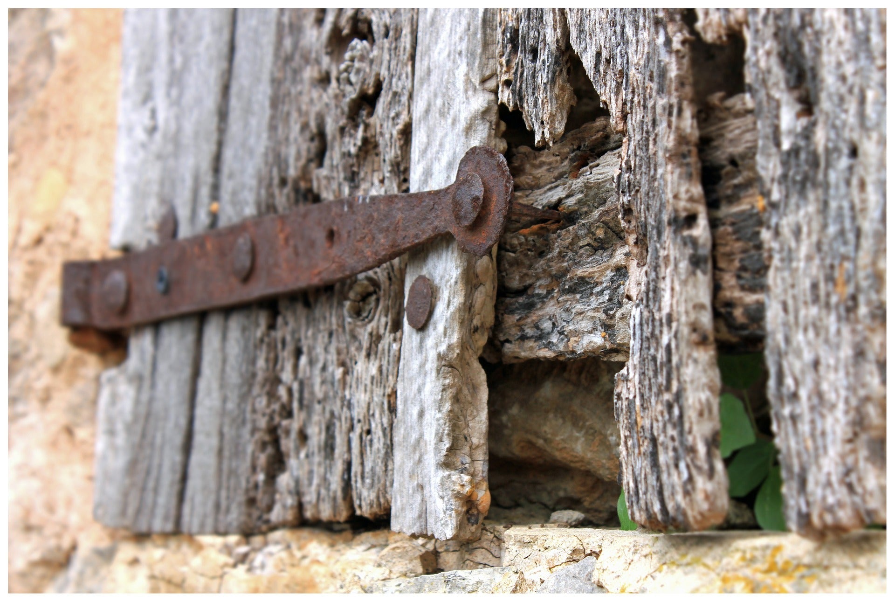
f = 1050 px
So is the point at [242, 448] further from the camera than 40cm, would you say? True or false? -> true
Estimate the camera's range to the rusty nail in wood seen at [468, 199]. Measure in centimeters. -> about 52.4cm
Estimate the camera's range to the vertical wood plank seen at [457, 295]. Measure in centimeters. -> about 53.9cm
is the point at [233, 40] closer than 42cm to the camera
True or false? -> false
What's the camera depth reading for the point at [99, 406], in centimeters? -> about 78.2cm
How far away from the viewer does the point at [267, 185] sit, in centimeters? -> about 68.4cm
